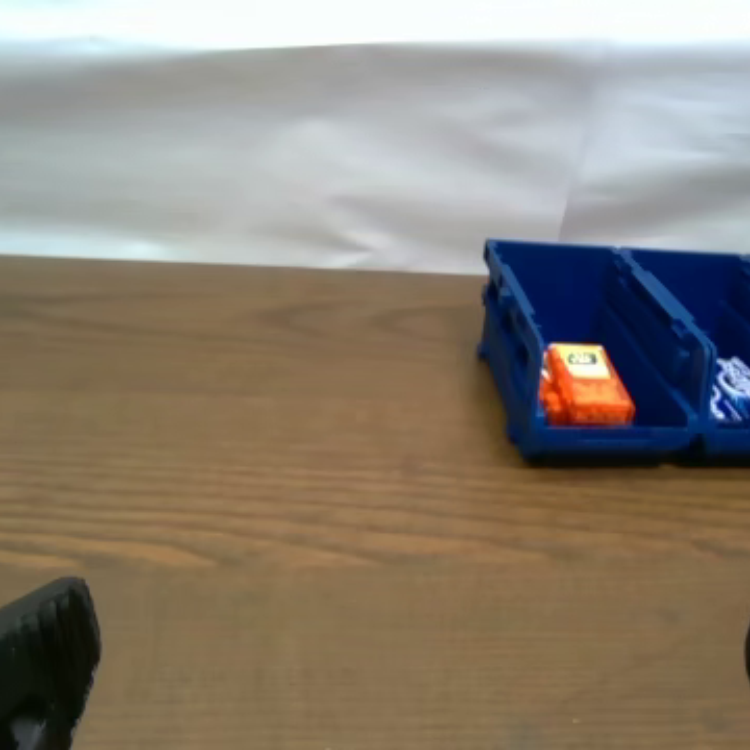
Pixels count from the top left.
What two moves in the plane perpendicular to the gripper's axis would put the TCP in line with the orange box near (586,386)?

To center the orange box near (586,386) on the tool axis, the gripper moves 3.3 in right and 4.2 in down.

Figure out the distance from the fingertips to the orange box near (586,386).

The distance separating the orange box near (586,386) from the fingertips is 12.4 in.

